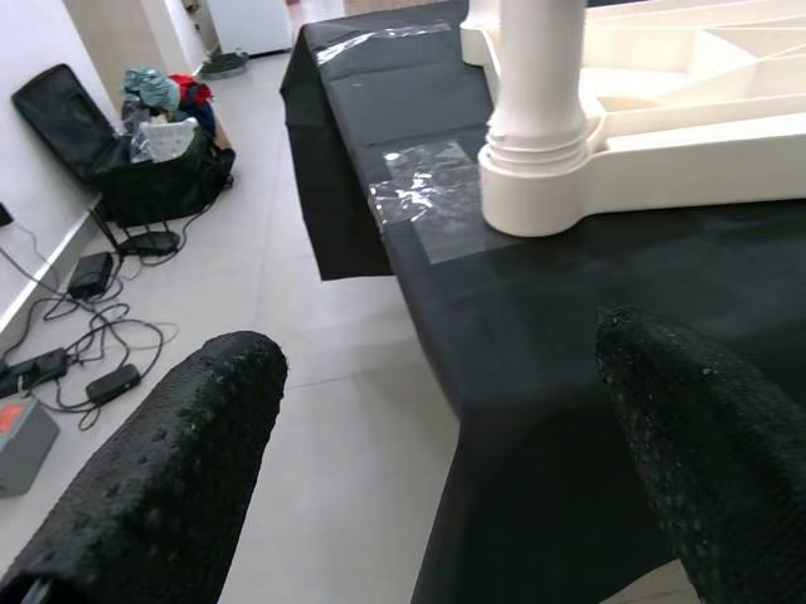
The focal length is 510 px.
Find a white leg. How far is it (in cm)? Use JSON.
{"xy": [535, 141], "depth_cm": 22.7}
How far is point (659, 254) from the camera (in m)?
0.234
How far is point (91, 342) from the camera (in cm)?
139.6
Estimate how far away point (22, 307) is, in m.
1.461
